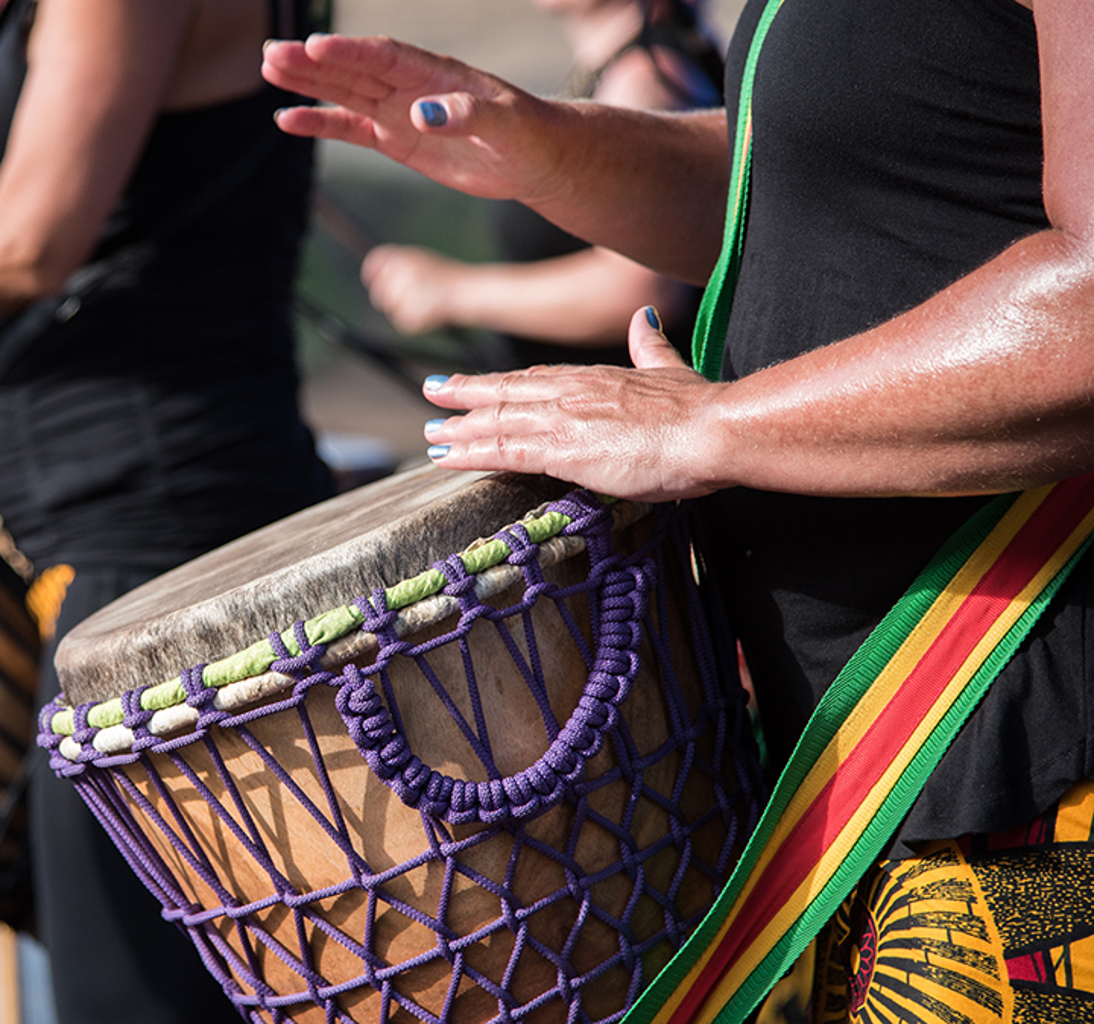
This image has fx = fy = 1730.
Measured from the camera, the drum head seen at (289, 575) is 38.8 in away.
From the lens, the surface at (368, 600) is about 38.2 in away.
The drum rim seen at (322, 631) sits 38.0 in from the camera.
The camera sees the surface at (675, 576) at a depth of 43.3 in.
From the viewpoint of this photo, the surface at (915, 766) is 39.4 in away.
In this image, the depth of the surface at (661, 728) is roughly 42.1 in.
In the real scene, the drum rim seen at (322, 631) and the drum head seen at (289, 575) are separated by 1.7 in, point to point.
